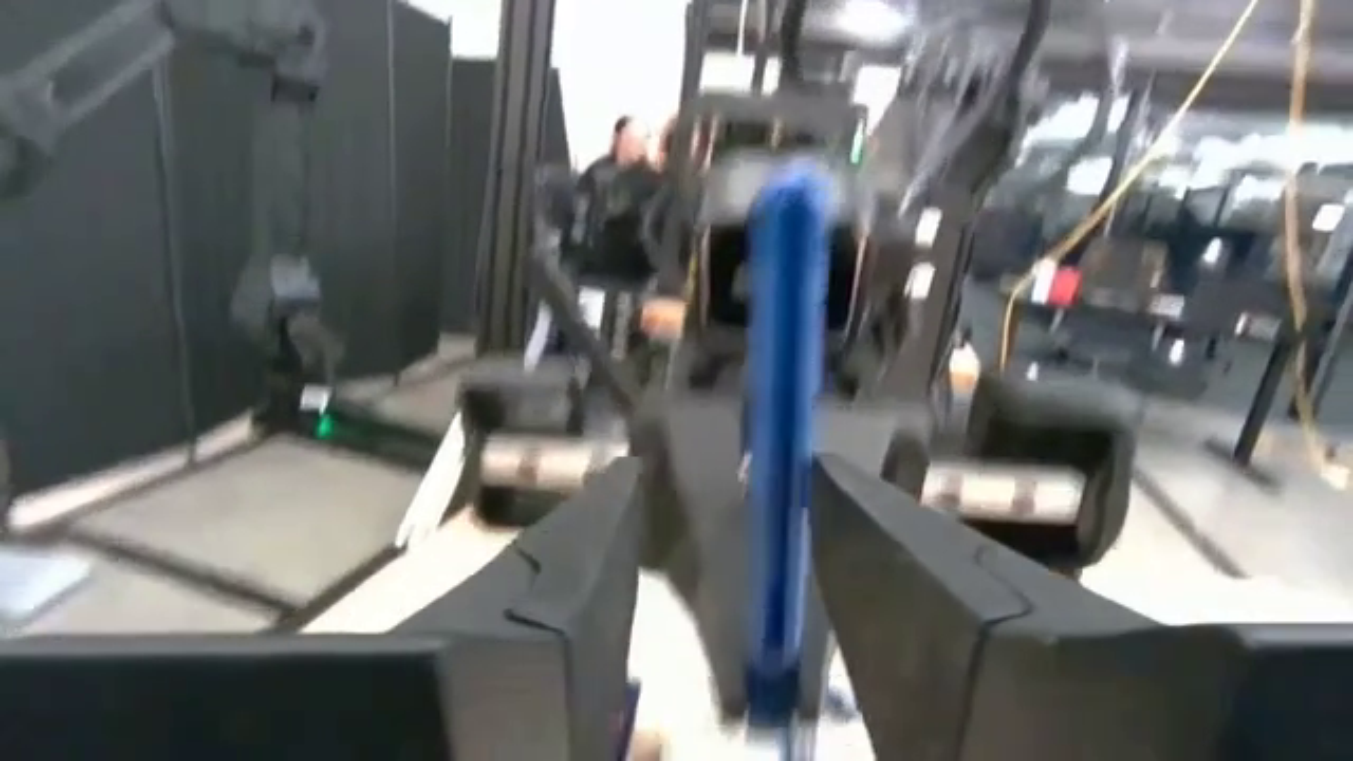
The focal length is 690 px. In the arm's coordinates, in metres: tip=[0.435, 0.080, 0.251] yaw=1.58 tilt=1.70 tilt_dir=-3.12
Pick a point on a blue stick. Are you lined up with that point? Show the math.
Blue stick: at (791, 201)
Spot straight below the gripper: (739, 491)
Offset right in the image ~ 0.001 m
Offset up in the image ~ -0.007 m (measured in the arm's xy plane; from this camera angle, the point appears above the landing spot)
Image right, in the arm's axes = (cos(yaw), sin(yaw)) = (cos(1.58), sin(1.58)) = (-0.009, 1.000)
Image up, in the arm's axes = (-sin(yaw), cos(yaw)) = (-1.000, -0.009)
Move = offset right * image right + offset up * image up = 0.001 * (-0.009, 1.000) + (-0.007) * (-1.000, -0.009) = (0.007, 0.001) m
Goal = tip + move = (0.435, 0.080) + (0.007, 0.001) = (0.442, 0.081) m
Length of the move = sqrt(0.007**2 + 0.001**2) = 0.007 m
Lined up (within 0.02 m)? 0.007 < 0.02, so yes
